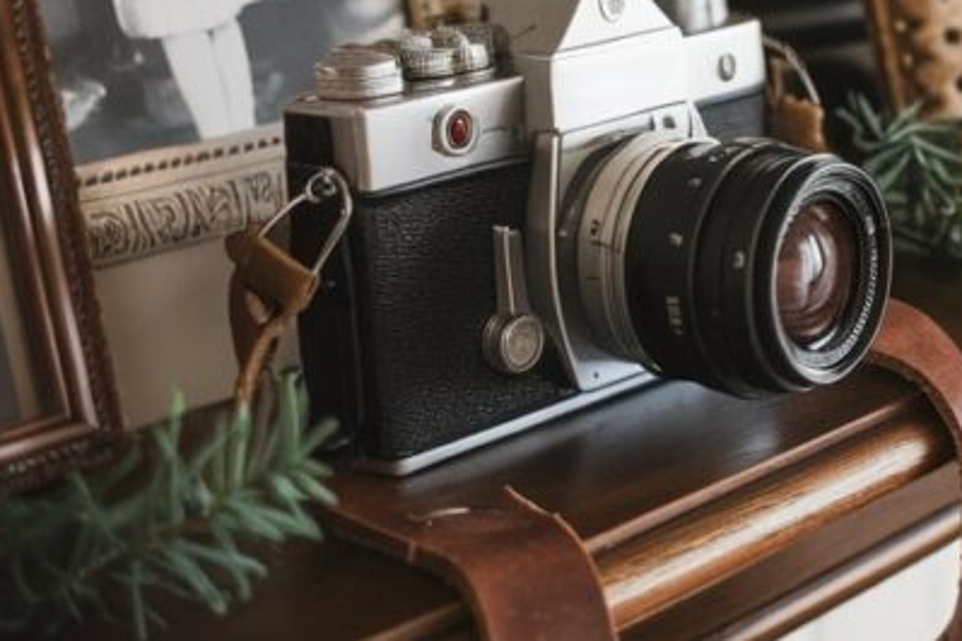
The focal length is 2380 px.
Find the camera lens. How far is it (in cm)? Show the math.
Pixel: (729, 261)
Edges: (562, 227), (886, 295)
Apparent size = √((886 − 562)² + (295 − 227)²) = 331 px
Actual size ≈ 7.3 cm
Distance = focal length × actual size ÷ apparent size = 2380 × 7.3 ÷ 331 = 52.5 cm
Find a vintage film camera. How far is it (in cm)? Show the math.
Pixel: (570, 215)
Edges: (295, 239), (871, 191)
Apparent size = √((871 − 295)² + (239 − 191)²) = 578 px
Actual size ≈ 13.1 cm
Distance = focal length × actual size ÷ apparent size = 2380 × 13.1 ÷ 578 = 53.9 cm
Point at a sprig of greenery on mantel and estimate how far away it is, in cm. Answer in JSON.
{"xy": [97, 531], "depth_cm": 46.1}
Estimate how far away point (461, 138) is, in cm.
53.0
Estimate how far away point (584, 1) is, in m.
0.548
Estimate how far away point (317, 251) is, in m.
0.522
